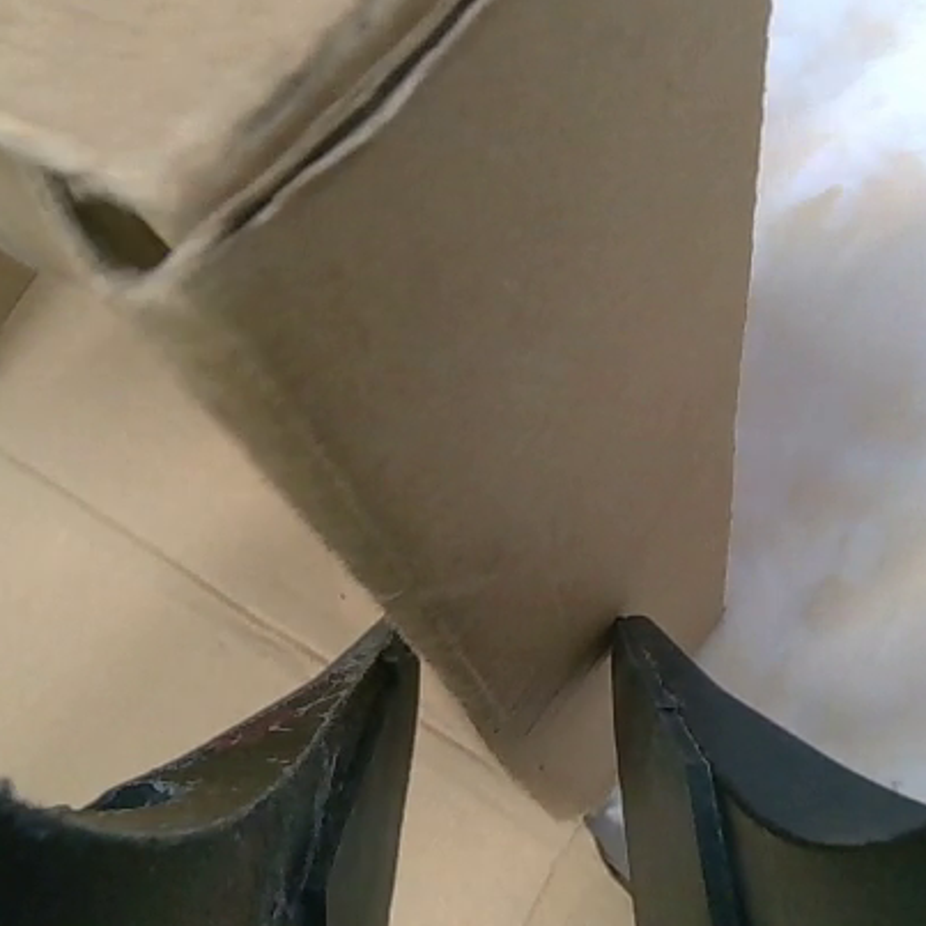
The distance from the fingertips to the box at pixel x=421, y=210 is 3.7 inches.
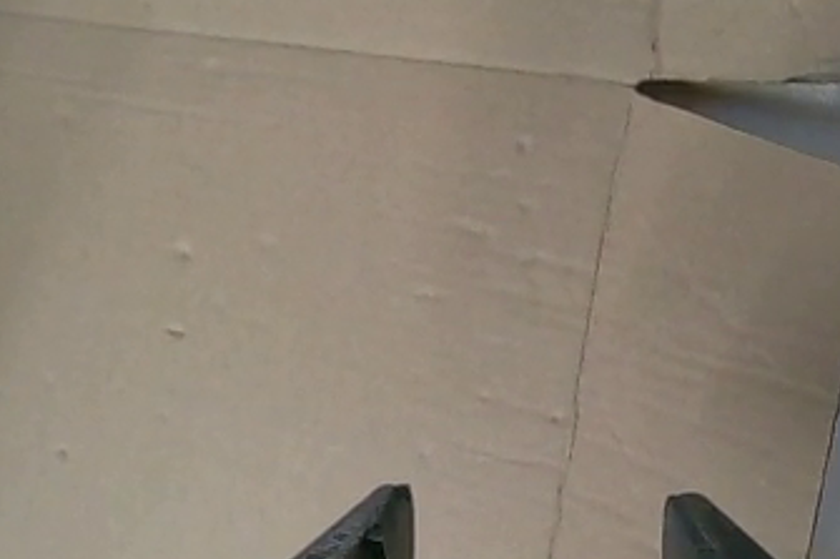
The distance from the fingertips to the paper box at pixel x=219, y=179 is 5.3 inches.
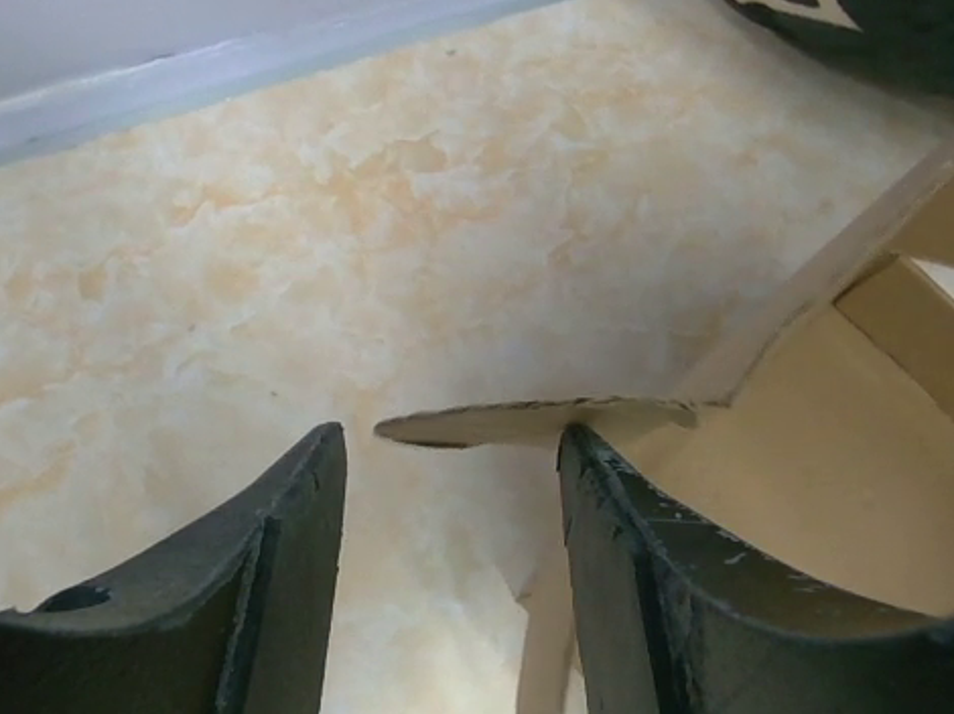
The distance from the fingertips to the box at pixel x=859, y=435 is 12.9 inches.
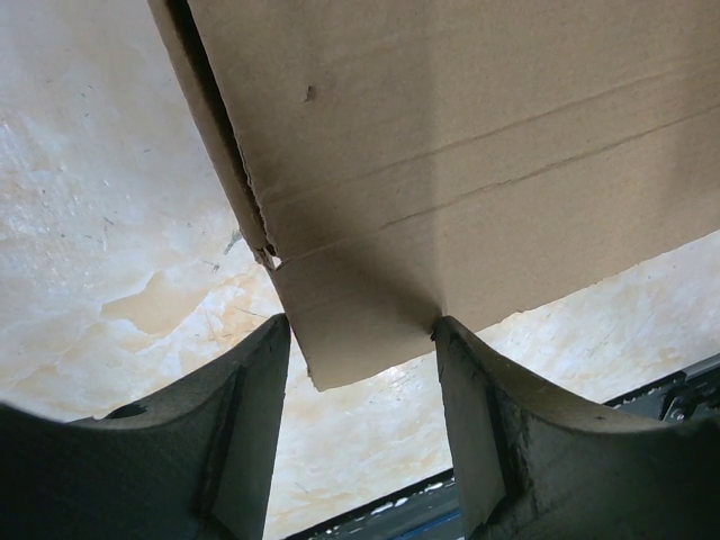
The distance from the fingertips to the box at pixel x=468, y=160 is 2.5 inches.
